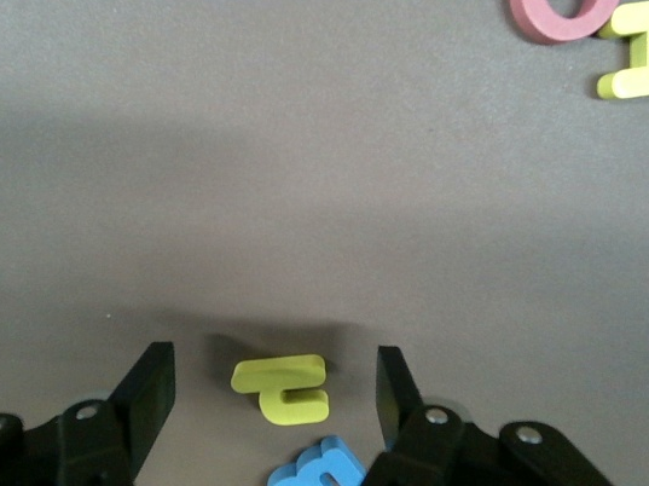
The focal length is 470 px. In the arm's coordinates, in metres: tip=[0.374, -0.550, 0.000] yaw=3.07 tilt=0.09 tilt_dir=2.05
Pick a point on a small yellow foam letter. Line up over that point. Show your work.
Small yellow foam letter: pixel (283, 388)
Where the gripper would land: (275, 378)
Error right in the image ≈ 0.002 m
Error up in the image ≈ -0.004 m
Image right, in the arm's axes = (cos(yaw), sin(yaw)) = (cos(3.07), sin(3.07)) = (-0.997, 0.072)
Image up, in the arm's axes = (-sin(yaw), cos(yaw)) = (-0.072, -0.997)
Move = error right · image right + error up · image up = 0.002 · (-0.997, 0.072) + (-0.004) · (-0.072, -0.997) = (-0.002, 0.004) m
New position = tip + move = (0.374, -0.550) + (-0.002, 0.004) = (0.372, -0.546) m
Length of the move = √((-0.002)² + 0.004²) = 0.004 m
Lined up to begin with (within 0.02 m)? 0.004 < 0.02, so yes
